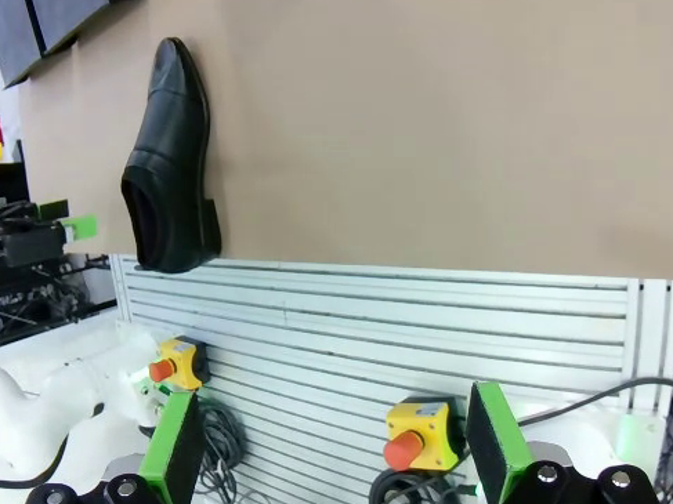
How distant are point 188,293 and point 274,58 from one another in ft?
1.758

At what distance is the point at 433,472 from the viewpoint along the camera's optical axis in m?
0.632

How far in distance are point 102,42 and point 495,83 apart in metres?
0.598

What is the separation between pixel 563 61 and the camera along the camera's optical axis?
0.326m

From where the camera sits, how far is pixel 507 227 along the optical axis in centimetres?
38.2

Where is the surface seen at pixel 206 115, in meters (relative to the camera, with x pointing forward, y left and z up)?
(0.549, 0.149, 0.157)

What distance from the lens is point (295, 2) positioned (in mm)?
451

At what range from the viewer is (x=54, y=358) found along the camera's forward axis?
1.061 meters

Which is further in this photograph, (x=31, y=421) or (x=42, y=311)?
(x=42, y=311)

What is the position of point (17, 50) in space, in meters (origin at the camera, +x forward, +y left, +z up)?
(0.720, 0.569, 0.363)

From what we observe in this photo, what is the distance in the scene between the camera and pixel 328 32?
43.8cm

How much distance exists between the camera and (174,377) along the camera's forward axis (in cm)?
87.2

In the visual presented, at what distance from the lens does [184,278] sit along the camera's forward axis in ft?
2.917

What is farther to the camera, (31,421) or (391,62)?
(31,421)

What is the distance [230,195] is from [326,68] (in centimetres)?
19.2

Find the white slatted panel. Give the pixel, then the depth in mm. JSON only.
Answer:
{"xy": [440, 329], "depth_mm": 595}

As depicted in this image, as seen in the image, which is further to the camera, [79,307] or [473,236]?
[79,307]

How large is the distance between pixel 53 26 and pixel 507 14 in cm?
64.6
